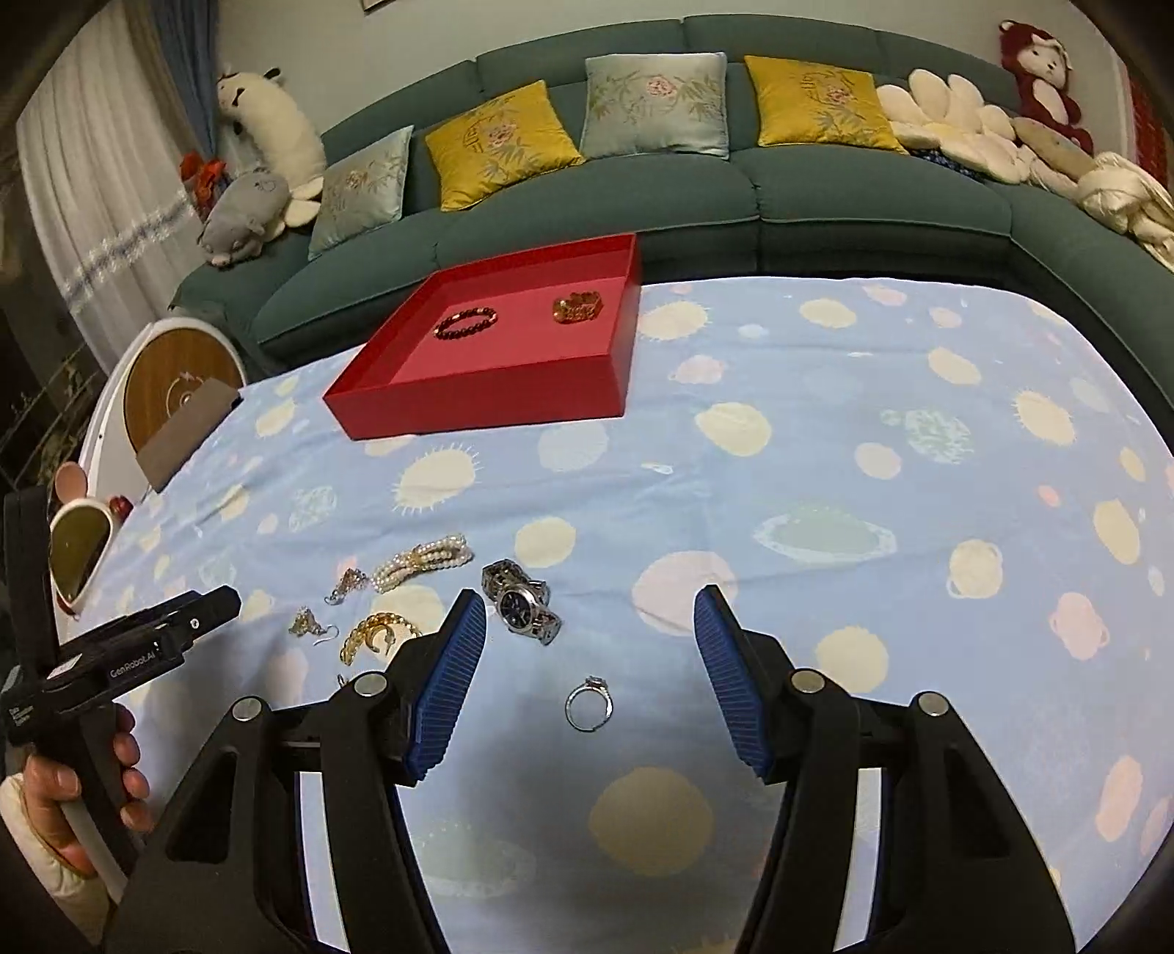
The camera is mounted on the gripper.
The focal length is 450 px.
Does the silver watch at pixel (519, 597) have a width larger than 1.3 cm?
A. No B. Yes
B
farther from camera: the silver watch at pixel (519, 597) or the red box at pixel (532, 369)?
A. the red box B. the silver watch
A
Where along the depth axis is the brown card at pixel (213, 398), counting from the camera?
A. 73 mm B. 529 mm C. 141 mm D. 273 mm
B
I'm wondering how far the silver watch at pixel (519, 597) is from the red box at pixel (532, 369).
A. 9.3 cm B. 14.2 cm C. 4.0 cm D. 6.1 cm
B
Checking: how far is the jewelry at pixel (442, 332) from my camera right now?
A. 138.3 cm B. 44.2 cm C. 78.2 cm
B
